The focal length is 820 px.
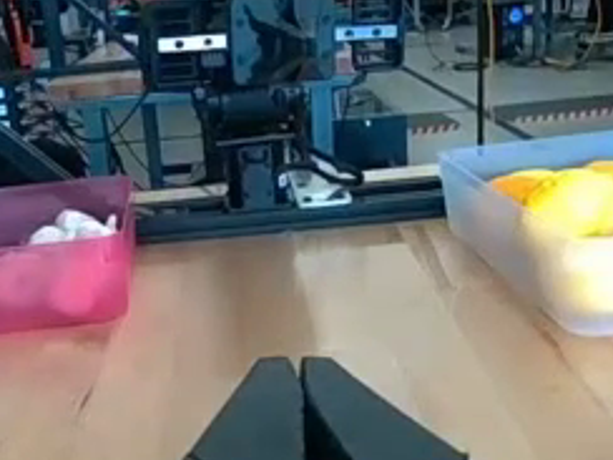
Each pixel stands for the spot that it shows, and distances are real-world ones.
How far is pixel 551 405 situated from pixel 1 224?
1.667ft

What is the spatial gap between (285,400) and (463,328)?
1.437 ft

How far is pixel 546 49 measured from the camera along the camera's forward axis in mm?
4572

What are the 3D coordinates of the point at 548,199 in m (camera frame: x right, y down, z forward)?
(0.160, -0.020, 0.574)

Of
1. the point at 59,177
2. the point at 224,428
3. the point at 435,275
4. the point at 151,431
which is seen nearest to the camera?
the point at 224,428

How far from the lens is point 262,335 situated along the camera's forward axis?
519mm

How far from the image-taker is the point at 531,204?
58.0 centimetres

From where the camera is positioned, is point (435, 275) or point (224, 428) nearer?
point (224, 428)

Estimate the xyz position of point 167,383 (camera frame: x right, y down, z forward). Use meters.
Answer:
(-0.081, 0.089, 0.464)

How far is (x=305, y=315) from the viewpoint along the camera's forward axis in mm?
545

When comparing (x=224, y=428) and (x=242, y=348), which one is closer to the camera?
(x=224, y=428)

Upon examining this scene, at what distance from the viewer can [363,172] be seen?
0.80 m

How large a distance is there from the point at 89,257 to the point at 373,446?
520 mm

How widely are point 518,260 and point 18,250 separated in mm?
343

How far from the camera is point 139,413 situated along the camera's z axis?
0.43m

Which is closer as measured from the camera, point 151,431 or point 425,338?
point 151,431

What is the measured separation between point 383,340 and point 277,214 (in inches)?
9.30

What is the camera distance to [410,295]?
569 millimetres

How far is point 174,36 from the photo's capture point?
1.904ft

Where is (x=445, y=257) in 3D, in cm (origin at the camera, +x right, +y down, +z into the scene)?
(10.1, 2.1, 62.6)

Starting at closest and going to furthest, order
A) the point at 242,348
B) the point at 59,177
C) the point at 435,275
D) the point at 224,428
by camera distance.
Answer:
1. the point at 224,428
2. the point at 242,348
3. the point at 435,275
4. the point at 59,177

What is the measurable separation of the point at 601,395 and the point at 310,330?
0.17 m

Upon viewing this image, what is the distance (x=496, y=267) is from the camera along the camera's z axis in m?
0.60
